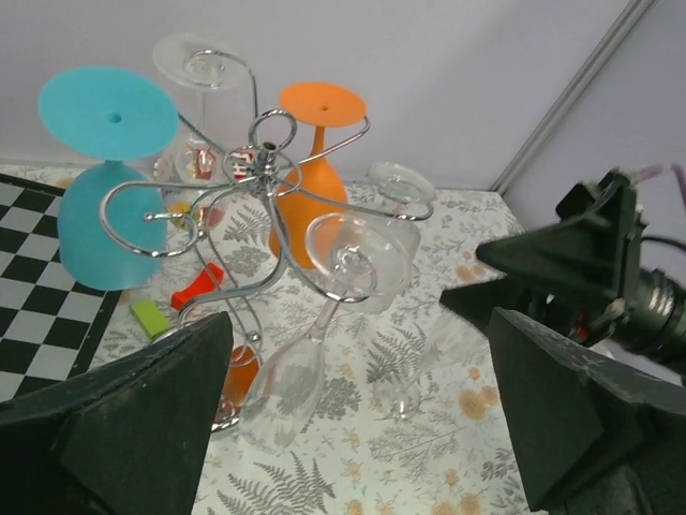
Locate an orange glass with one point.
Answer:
(311, 177)

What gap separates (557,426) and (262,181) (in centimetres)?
27.1

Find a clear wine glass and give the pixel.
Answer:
[285, 382]

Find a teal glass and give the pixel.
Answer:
[86,241]

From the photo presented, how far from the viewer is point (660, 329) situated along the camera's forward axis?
10.94 inches

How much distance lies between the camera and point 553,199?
0.98 m

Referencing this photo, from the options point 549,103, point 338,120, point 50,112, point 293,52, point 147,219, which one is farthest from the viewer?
point 549,103

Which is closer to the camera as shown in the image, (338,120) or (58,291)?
(338,120)

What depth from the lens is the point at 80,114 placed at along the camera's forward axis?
28.1cm

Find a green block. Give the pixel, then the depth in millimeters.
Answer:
[149, 315], 569 millimeters

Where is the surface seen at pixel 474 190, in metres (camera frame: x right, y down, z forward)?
(0.315, -0.160, 1.087)

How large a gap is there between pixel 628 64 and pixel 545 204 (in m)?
0.31

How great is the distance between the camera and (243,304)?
2.090 feet

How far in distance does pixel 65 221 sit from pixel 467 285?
29.9 cm

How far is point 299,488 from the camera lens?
0.51m

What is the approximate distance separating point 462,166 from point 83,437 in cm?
100.3

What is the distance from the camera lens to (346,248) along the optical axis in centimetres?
27.7

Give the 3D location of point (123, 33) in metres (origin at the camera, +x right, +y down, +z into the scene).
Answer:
(-0.276, -0.283, 0.597)

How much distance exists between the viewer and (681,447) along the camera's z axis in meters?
0.06

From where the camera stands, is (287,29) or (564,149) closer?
(287,29)

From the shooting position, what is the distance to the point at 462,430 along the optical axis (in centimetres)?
62.2
